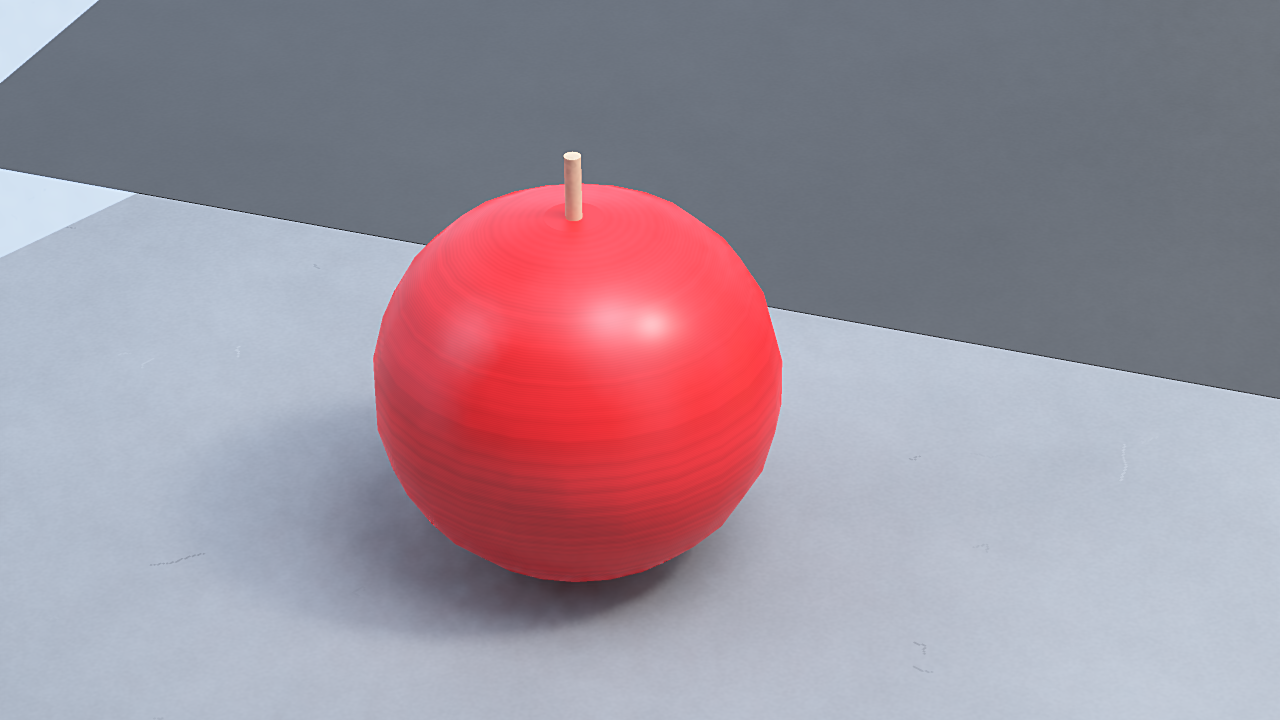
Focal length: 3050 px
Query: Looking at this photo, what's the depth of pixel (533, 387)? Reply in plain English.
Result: Along the camera's viewing axis, pixel (533, 387) is 431 mm out.
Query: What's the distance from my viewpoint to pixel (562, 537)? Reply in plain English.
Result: Looking through the camera, pixel (562, 537) is about 441 mm away.
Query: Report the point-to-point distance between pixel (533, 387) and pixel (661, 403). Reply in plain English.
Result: From pixel (533, 387) to pixel (661, 403) it is 18 mm.
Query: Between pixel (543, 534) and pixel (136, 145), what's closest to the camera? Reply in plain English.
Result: In the comparison between pixel (543, 534) and pixel (136, 145), the closer to the camera is pixel (543, 534).
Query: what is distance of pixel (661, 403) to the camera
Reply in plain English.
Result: Measured from the camera, pixel (661, 403) is 434 mm away.
